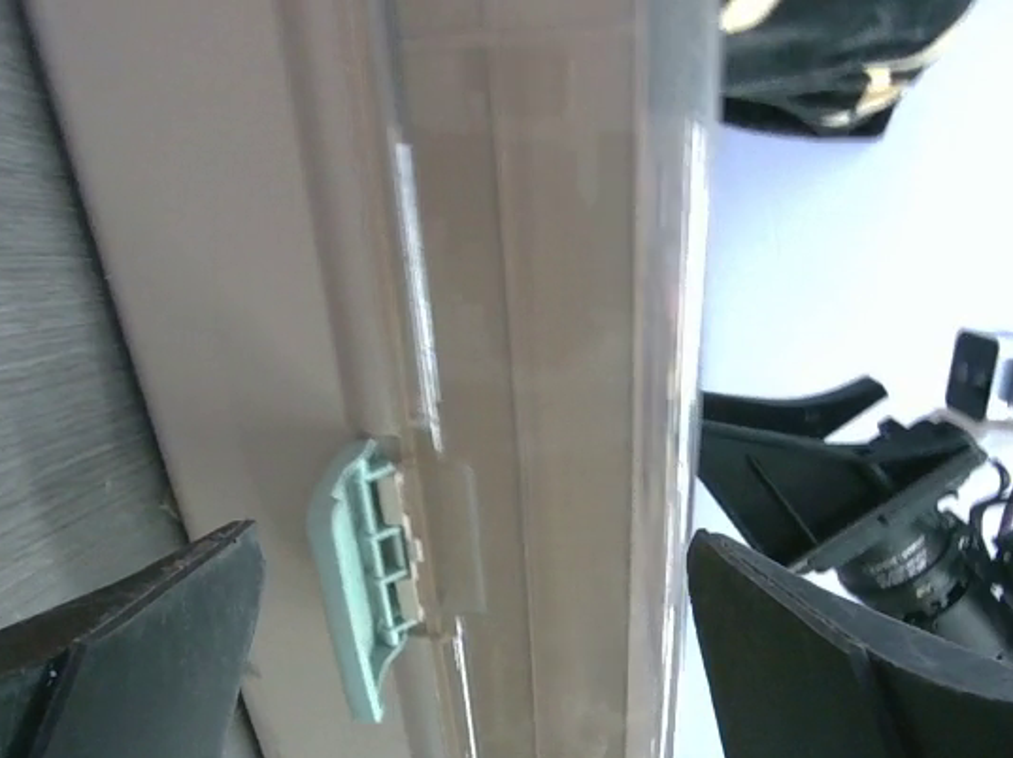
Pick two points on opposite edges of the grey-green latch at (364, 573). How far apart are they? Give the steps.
Actual span ≈ 7.7 cm
Edge pixels: (342, 450), (383, 675)
Span in pixels = √((383 − 342)² + (675 − 450)²) = 229 px
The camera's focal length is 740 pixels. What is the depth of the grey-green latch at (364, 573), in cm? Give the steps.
Depth = focal length × actual span ÷ span in pixels = 740 × 7.7 ÷ 229 = 24.9 cm
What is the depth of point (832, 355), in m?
0.751
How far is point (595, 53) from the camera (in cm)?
19.8
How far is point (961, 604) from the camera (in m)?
0.354
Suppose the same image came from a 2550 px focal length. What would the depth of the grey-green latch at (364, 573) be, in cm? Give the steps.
Depth = focal length × actual span ÷ span in pixels = 2550 × 7.7 ÷ 229 = 85.7 cm
